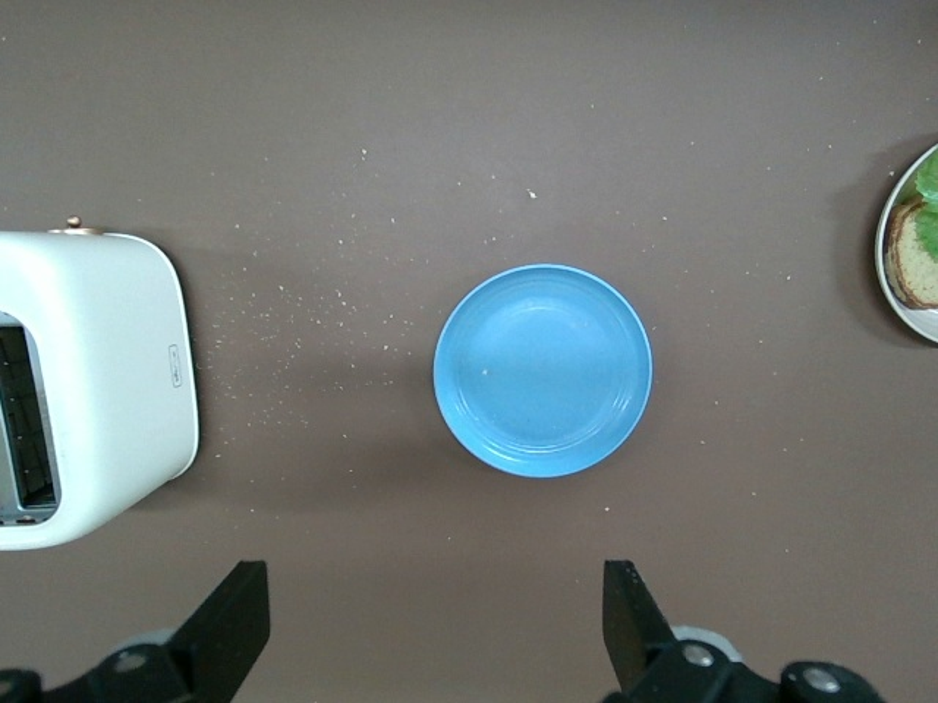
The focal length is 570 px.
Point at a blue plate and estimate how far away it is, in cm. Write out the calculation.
Pixel: (544, 369)
Endpoints: (433, 371), (652, 371)
Span in pixels = 652 − 433 = 219 px
True span ≈ 20.0 cm
Distance = focal length × true span / span in pixels = 570 × 20.0 / 219 = 52.1 cm
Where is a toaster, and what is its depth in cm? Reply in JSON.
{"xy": [103, 381], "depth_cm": 39.8}
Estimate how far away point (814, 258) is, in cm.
52.2
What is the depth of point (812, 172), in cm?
50.8
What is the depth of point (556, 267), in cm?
49.8
